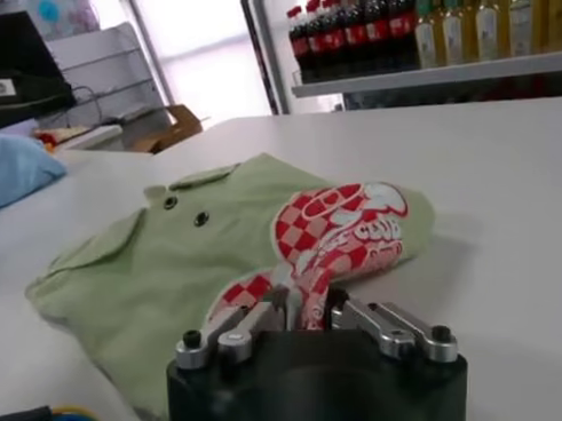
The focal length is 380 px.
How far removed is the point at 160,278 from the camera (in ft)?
0.98

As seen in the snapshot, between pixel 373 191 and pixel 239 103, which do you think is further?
pixel 239 103

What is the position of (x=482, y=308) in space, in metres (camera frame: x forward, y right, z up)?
(0.195, 0.107, -0.052)

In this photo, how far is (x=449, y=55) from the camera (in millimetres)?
939

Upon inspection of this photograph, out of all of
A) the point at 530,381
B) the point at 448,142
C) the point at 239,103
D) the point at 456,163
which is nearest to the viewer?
the point at 530,381

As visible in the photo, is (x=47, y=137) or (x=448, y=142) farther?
(x=47, y=137)

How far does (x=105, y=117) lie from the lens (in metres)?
3.00

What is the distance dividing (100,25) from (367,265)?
3400mm

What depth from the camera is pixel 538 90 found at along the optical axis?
37.03 inches

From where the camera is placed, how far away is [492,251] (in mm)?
231

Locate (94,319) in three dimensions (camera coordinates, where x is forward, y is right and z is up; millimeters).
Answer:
(276, -134, -79)

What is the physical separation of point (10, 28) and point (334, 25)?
1.18 metres

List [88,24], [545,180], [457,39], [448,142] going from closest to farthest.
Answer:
[545,180] < [448,142] < [457,39] < [88,24]

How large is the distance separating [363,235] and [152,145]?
8.526 ft

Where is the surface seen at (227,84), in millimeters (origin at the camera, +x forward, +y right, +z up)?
(2557, -357, 844)

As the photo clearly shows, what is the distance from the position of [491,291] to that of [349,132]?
13.32 inches

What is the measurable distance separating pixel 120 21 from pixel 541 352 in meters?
3.35

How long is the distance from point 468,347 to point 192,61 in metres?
2.80

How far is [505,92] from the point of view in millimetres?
979

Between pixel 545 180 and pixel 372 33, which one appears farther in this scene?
pixel 372 33

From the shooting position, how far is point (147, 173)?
0.62 meters

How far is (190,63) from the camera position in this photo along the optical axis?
2669 mm

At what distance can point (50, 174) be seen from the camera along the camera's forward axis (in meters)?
0.78
